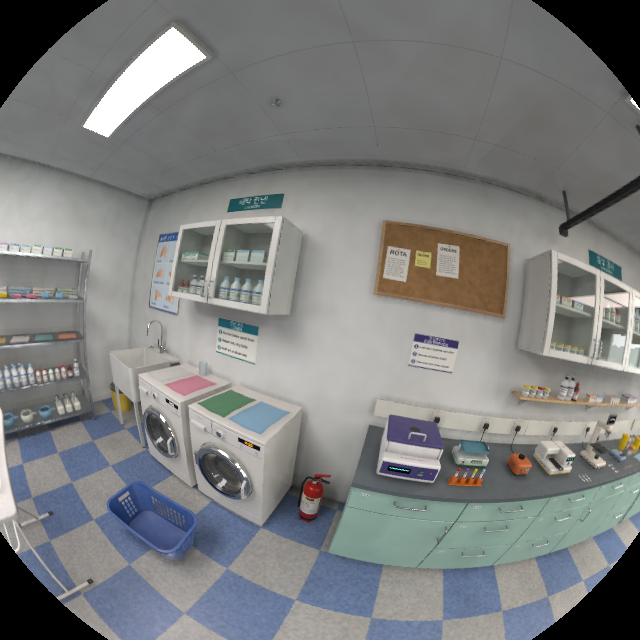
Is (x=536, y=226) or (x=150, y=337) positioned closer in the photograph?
(x=536, y=226)

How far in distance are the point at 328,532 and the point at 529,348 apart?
1.84 metres

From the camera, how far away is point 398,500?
81.1 centimetres

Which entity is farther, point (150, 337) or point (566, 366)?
point (150, 337)

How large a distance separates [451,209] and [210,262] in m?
1.68

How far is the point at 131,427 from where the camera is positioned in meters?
1.75

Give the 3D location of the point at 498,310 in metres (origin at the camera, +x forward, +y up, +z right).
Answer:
(1.163, 0.060, 1.134)

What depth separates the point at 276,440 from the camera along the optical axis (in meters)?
1.22

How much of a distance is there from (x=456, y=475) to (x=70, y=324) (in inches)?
142.87

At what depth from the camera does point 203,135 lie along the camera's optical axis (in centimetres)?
112.4

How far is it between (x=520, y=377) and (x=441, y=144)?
1.58m

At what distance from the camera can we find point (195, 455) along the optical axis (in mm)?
1243

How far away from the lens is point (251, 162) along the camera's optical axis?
155.0 centimetres

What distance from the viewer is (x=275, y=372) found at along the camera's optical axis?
1.67 metres

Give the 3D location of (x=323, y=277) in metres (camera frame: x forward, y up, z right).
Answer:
(1.531, 0.285, 0.023)

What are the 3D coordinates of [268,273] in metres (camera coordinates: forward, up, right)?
(1.299, 0.270, -0.299)

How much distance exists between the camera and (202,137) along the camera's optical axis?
114.6cm

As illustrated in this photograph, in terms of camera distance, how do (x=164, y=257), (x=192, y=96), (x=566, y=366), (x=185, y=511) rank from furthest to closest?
1. (x=164, y=257)
2. (x=566, y=366)
3. (x=185, y=511)
4. (x=192, y=96)

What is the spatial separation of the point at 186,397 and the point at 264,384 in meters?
0.61

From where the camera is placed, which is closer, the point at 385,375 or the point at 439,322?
the point at 439,322

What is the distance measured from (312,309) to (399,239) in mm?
741

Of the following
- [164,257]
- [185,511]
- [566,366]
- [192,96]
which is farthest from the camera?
[164,257]

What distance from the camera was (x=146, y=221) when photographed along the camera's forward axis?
224.9cm
